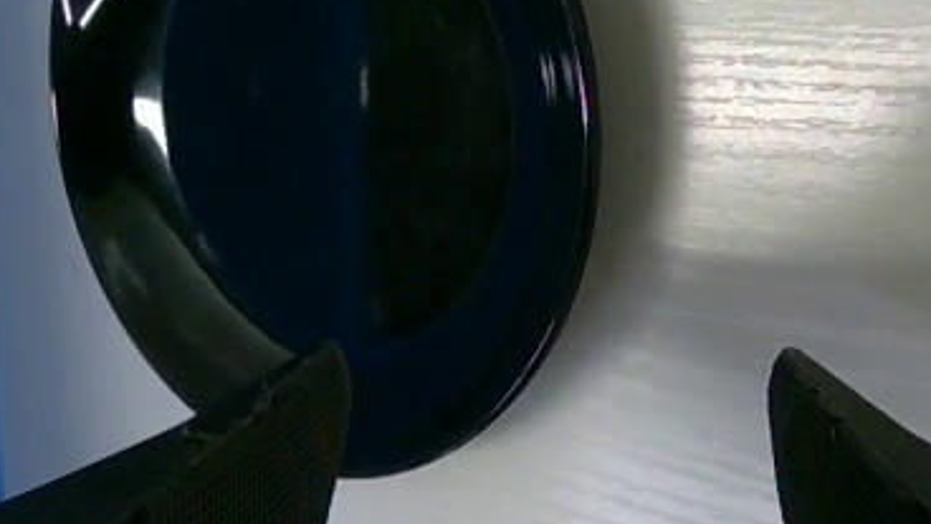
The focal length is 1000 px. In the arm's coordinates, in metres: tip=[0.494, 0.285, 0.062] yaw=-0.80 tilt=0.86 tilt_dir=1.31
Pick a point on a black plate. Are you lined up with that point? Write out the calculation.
Black plate: pixel (330, 97)
Going straight down, the gripper lands at: (676, 315)
Gap right in the picture ≈ -0.075 m
Gap up in the picture ≈ 0.039 m
Picture right, in the arm's axes = (cos(yaw), sin(yaw)) = (cos(-0.80), sin(-0.80)) = (0.697, -0.717)
Picture up, in the arm's axes = (-sin(yaw), cos(yaw)) = (0.717, 0.697)
Move = gap right * picture right + gap up * picture up = -0.075 * (0.697, -0.717) + 0.039 * (0.717, 0.697) = (-0.024, 0.081) m
New position = tip + move = (0.494, 0.285) + (-0.024, 0.081) = (0.470, 0.366) m
Length of the move = sqrt((-0.024)^2 + 0.081^2) = 0.084 m
Lined up (within 0.02 m)? 0.084 >= 0.02, so no
